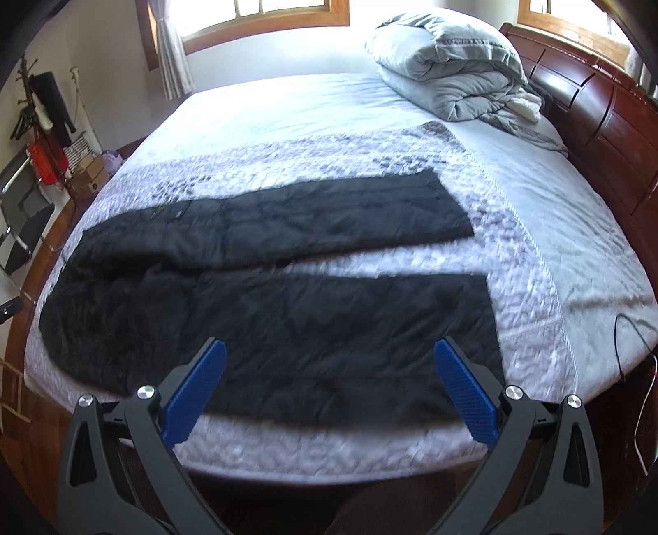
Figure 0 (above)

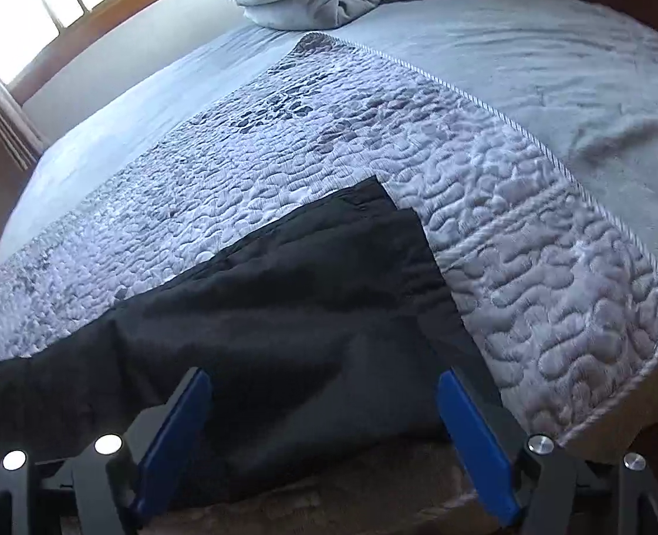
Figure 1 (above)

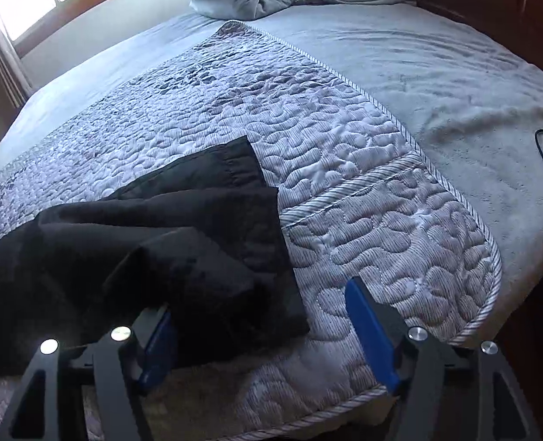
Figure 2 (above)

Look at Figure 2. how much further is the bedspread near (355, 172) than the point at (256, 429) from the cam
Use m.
0.099 meters.
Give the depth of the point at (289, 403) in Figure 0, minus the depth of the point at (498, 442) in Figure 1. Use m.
0.199 meters.
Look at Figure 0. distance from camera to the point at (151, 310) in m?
0.327 meters.
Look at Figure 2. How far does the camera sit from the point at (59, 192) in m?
0.343 meters.
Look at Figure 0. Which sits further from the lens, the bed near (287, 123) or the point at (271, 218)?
The bed near (287, 123).
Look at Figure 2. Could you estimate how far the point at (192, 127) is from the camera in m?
0.343 meters.
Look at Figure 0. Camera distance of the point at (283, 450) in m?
0.249 meters.
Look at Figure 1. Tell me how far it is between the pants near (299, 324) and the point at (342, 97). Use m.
0.386 meters.
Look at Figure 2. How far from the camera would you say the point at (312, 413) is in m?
0.145 meters.
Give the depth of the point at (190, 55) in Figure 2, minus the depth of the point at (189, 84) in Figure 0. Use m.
-0.783 meters.
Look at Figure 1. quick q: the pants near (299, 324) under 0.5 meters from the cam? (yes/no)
Yes.
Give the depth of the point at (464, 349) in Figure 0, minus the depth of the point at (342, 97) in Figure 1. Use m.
-0.202 meters.
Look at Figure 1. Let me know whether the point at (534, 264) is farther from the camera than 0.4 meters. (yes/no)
No.
